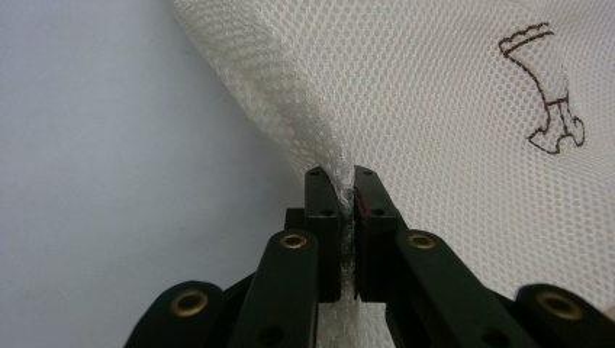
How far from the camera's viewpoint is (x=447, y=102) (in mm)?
185

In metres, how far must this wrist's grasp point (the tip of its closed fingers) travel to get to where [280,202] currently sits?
0.04

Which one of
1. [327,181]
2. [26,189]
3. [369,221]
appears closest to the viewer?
[369,221]

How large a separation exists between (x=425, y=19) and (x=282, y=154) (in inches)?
5.07

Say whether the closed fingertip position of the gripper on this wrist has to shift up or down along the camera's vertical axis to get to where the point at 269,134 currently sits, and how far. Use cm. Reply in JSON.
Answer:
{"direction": "up", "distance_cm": 2.4}

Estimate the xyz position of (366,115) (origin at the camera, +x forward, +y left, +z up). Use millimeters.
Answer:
(169, -31, 32)

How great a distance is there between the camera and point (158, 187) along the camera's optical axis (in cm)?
13.6

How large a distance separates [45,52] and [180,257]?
12.9 cm

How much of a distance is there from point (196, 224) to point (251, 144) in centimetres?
4.6

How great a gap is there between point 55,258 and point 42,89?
8.4 cm

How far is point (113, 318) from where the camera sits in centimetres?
11.2

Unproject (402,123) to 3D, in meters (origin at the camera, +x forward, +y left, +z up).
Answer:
(0.172, -0.052, 0.028)

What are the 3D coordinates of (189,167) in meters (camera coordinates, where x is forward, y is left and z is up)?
(0.143, 0.054, 0.003)

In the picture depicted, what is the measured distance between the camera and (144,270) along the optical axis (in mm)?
121

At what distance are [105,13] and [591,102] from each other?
30.6 centimetres

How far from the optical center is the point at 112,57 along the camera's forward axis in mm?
163

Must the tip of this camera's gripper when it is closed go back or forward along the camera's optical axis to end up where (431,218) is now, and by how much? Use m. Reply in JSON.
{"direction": "forward", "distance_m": 0.040}

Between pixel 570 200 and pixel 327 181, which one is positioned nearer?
pixel 327 181

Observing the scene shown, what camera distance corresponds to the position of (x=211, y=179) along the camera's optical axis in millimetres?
142

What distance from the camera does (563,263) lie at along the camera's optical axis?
15.4 cm

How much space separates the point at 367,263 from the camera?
8.0 centimetres

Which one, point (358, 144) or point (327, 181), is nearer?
point (327, 181)

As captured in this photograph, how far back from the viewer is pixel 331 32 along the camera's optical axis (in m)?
0.18

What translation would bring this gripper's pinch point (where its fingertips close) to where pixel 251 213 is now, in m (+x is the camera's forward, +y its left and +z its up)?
(0.025, 0.034, -0.010)

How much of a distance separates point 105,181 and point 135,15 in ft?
0.35

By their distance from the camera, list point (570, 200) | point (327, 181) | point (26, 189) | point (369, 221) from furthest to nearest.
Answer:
point (570, 200)
point (26, 189)
point (327, 181)
point (369, 221)

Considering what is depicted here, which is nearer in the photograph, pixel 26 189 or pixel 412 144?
pixel 26 189
